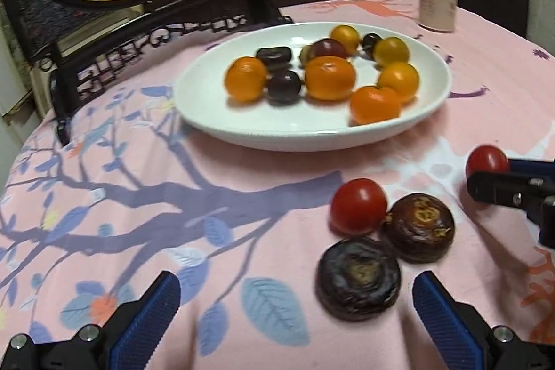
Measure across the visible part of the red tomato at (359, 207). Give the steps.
Actual span ≈ 3.0 cm
Endpoints: (330, 207), (386, 207)
Apparent span = 386 - 330 = 56 px
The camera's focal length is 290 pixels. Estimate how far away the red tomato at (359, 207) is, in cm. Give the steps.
Distance from the camera = focal length · actual span / apparent span = 290 · 3.0 / 56 = 15.5 cm
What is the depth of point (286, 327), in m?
0.129
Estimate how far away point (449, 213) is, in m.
0.140
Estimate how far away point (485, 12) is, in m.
1.289
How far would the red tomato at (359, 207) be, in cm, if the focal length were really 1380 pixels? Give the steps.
Distance from the camera = focal length · actual span / apparent span = 1380 · 3.0 / 56 = 73.9 cm
